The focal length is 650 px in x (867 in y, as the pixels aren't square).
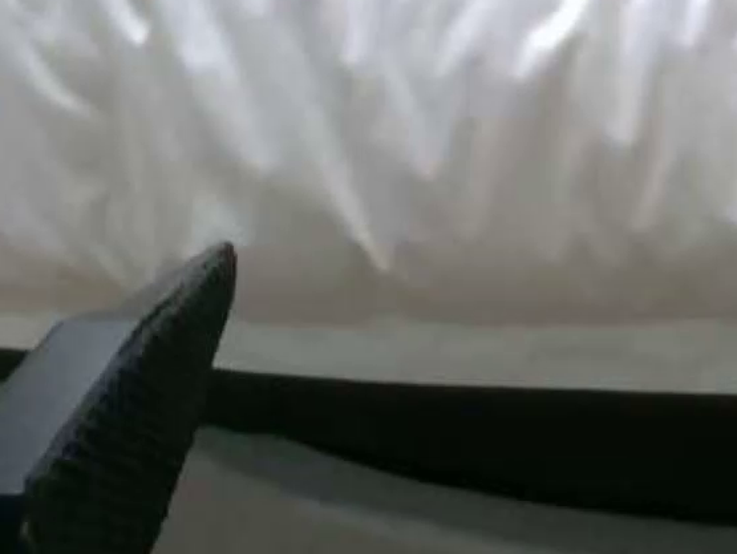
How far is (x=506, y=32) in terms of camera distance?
0.33 m

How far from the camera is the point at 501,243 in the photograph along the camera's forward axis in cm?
34.2

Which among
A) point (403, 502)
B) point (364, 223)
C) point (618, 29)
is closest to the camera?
point (618, 29)

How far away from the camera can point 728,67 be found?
0.30 m

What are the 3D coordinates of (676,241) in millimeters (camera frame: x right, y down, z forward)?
(157, -14, 312)

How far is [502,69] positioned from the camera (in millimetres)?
331

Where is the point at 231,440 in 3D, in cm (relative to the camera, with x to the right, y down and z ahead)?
(-10.5, 9.6, 53.4)

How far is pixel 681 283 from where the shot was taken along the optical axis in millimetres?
316

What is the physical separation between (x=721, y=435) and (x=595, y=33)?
19.2 centimetres

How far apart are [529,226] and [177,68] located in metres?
0.23

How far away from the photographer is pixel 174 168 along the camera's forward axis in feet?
1.41

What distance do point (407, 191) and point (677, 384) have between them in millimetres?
168

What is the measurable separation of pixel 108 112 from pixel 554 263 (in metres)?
0.29

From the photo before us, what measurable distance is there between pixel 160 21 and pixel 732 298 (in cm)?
35.4

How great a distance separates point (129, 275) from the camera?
46.2 cm

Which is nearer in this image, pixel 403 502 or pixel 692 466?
pixel 692 466

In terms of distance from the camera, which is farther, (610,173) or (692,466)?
(692,466)

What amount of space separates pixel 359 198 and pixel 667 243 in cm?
16.8

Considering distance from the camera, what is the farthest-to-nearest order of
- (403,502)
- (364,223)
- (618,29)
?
(403,502)
(364,223)
(618,29)

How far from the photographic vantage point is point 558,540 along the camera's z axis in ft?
1.42

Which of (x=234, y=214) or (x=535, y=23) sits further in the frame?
(x=234, y=214)

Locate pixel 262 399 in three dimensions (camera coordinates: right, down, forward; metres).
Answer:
(-0.076, 0.067, 0.497)

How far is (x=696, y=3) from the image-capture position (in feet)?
0.99
